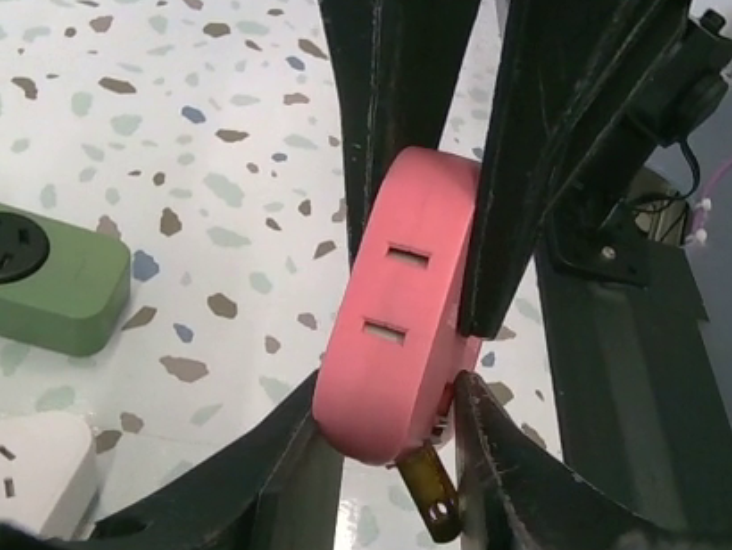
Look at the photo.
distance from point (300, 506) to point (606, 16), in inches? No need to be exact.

3 in

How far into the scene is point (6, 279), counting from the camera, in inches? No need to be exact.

11 in

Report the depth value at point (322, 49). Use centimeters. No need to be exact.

52 cm

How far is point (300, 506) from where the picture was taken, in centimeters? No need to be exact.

9 cm

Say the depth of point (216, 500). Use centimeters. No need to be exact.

8 cm

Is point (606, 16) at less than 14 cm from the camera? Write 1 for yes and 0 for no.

1

